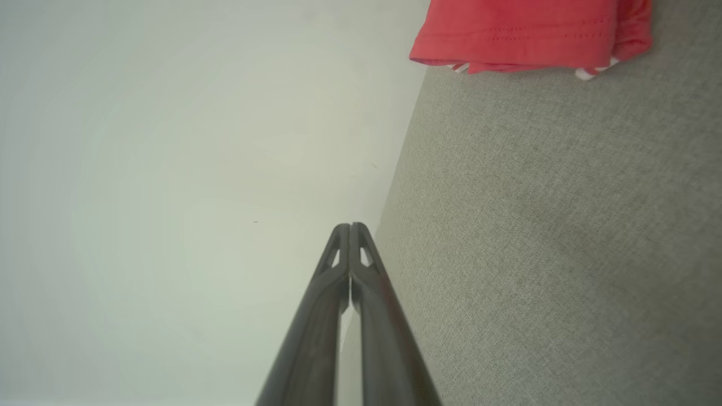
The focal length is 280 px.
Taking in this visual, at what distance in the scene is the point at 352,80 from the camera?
0.44m

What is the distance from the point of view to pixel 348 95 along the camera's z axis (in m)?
0.45

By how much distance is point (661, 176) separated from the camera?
110 mm
